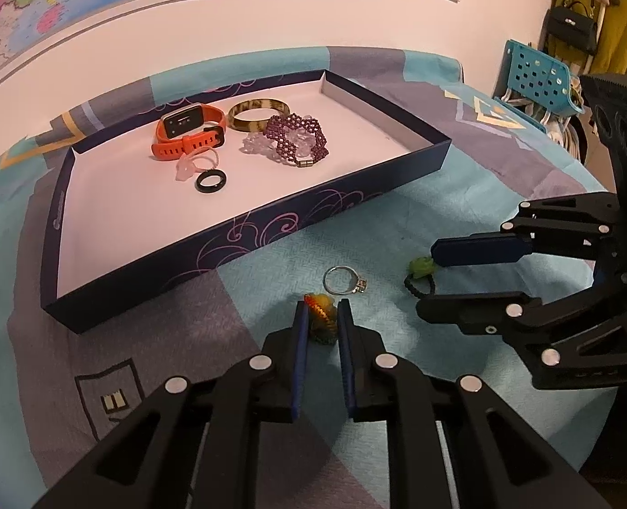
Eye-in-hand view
### From the camera, how far is the navy tray at column 247, row 236, in millimetres? No need to be exact. Tell me briefly.
Looks like 139 mm.

### i need the depth for pixel column 138, row 398
(in millimetres) No need to be exact. Tell me briefly.
The depth is 97 mm.

### Report the point-to-point distance between the navy tray at column 247, row 236 and pixel column 138, row 398. (in millimetres) No need to be exact. Tell me briefly.
About 101 mm apart.

### is pixel column 407, row 229 behind pixel column 292, row 318 depth-wise
(yes/no)
Yes

### Is pixel column 352, row 212 less than 100 mm out from the lens? (yes/no)
No

### Find the depth of pixel column 316, row 369. (in millimetres) No need to be exact. Tell me briefly.
Looks like 117 mm.

### Could you estimate how far pixel column 289, row 329 is from the camera, in millimetres? No need to be exact. Tell me briefly.
About 101 mm.

